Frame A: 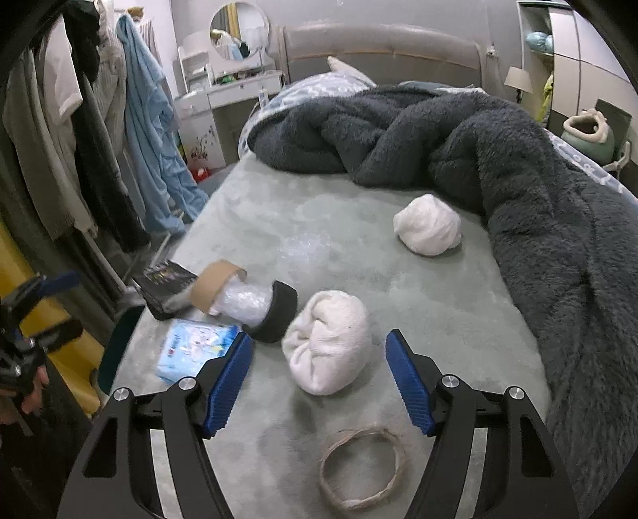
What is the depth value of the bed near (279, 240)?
Around 27.1 cm.
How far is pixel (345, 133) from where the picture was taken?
Around 32.4 cm.
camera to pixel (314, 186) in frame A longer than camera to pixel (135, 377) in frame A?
Yes.
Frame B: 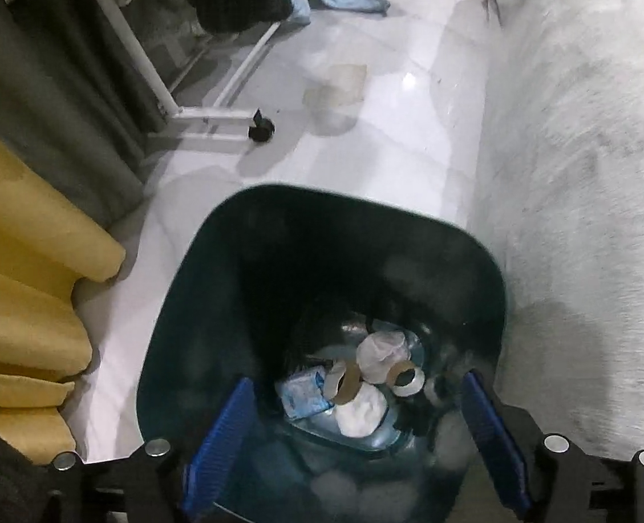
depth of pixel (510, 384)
Around 14.9 cm.
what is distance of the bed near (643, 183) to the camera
Around 9.2 cm.
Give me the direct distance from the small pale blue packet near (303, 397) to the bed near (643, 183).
Around 42.7 cm.
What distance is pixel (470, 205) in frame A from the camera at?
Around 27.5 cm.
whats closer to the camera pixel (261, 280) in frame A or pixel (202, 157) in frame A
Pixel (261, 280) in frame A.
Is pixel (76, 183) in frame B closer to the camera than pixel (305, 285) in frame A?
No.
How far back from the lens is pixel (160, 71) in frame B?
Around 65.1 cm.
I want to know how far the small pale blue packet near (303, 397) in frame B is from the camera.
Around 43.1 cm.
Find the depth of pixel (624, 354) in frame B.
Around 7.9 cm.
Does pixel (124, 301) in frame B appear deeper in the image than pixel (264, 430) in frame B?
Yes.
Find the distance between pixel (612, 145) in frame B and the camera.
Around 11.2 cm.
